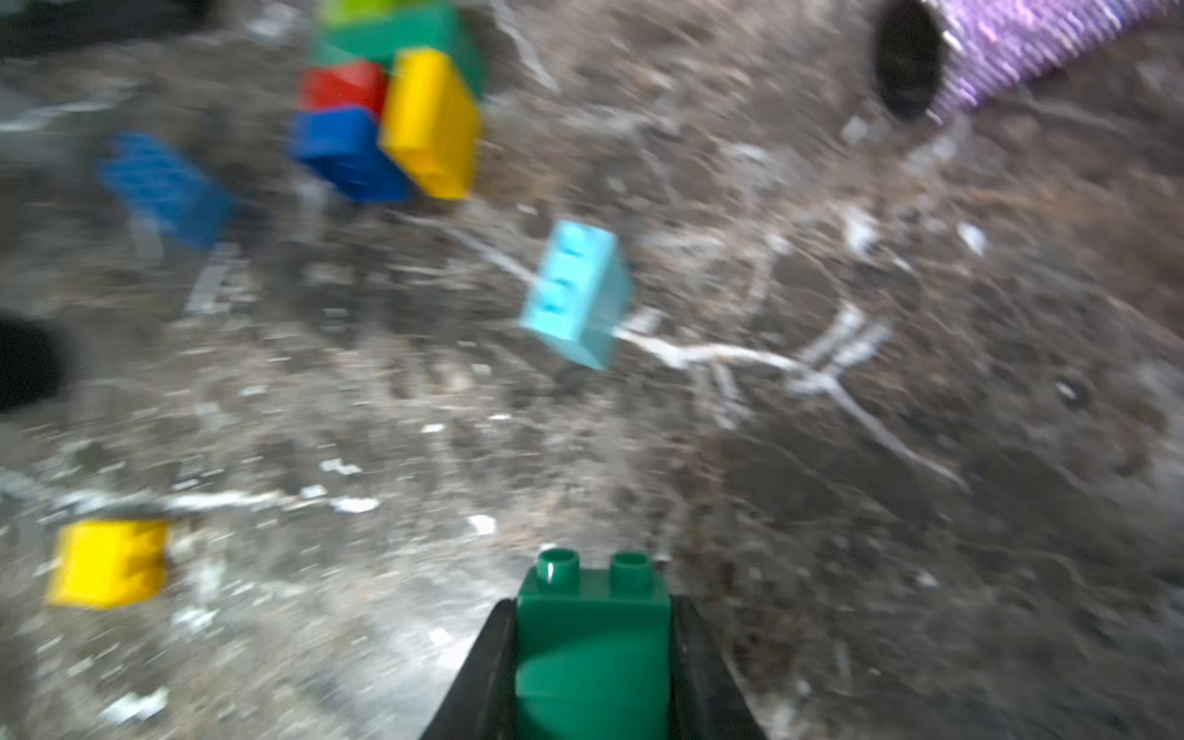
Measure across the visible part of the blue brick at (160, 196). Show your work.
Physical size ≈ 3.3 cm
Edges: (145, 217), (186, 161)
Size in the image = √((186 - 145)² + (217 - 161)²) = 69 px
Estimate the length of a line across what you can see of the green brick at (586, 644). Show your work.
Physical size ≈ 3.0 cm
Edges: (517, 644), (668, 646)
Size in the image = √((668 - 517)² + (646 - 644)²) = 151 px
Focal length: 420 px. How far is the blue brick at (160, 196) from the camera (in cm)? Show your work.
Depth = focal length · physical size / size in the image = 420 · 3.3 / 69 = 20.1 cm
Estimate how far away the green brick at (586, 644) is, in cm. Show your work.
Depth = focal length · physical size / size in the image = 420 · 3.0 / 151 = 8.3 cm
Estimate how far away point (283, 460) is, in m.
0.18
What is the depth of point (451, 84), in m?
0.17
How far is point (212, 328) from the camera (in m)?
0.21
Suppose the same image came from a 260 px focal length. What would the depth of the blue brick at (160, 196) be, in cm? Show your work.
Depth = focal length · physical size / size in the image = 260 · 3.3 / 69 = 12.4 cm
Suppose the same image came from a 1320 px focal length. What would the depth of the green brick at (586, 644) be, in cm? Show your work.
Depth = focal length · physical size / size in the image = 1320 · 3.0 / 151 = 26.2 cm
